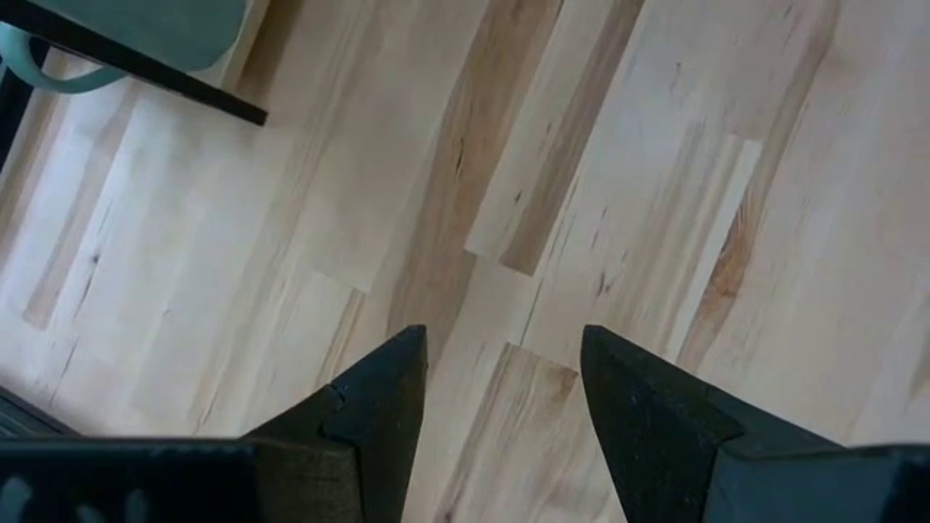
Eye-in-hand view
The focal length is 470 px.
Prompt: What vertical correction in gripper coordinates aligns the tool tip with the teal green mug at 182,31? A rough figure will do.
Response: Up by 9 cm

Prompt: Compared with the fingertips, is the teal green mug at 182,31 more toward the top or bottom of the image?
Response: Top

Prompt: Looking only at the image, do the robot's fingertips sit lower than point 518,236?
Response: Yes

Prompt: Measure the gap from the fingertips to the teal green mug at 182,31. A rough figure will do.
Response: About 25 cm

